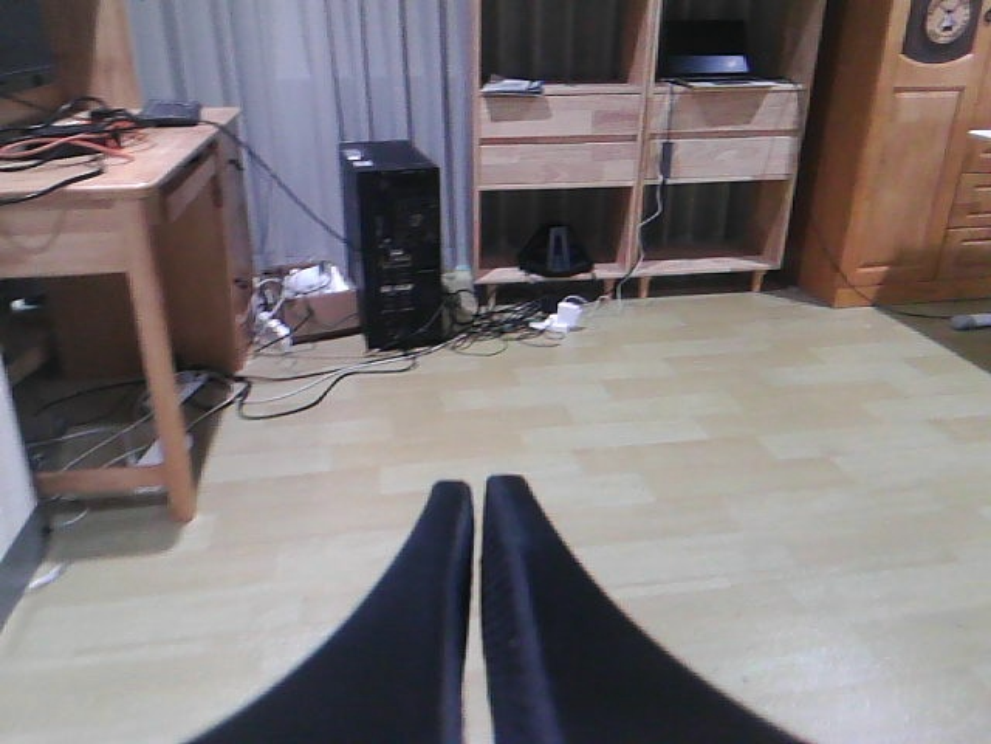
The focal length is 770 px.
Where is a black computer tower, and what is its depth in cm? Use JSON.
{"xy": [395, 239], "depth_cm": 231.4}
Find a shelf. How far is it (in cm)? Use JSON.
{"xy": [643, 148], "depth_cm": 262.0}
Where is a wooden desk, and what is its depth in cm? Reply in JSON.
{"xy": [132, 192], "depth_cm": 137.4}
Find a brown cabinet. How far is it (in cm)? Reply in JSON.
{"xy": [898, 148], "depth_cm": 259.1}
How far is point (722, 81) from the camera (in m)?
2.619
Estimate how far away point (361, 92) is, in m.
2.808
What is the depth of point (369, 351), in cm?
245.3
